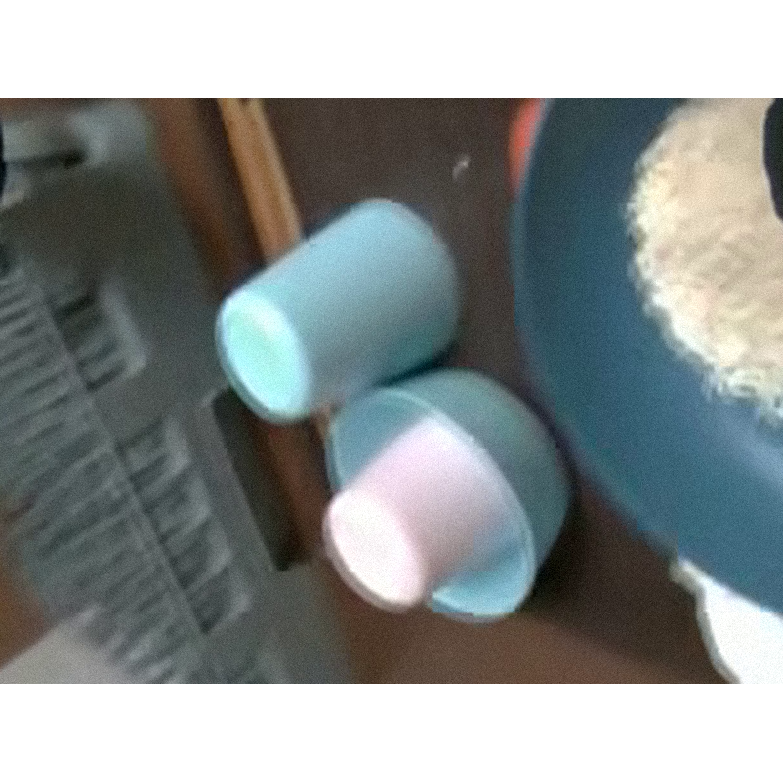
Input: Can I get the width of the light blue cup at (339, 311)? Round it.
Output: About 0.06 meters, judging by the image.
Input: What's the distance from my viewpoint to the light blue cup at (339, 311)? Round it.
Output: About 0.32 meters.
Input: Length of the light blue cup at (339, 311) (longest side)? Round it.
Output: It's about 0.11 meters long.
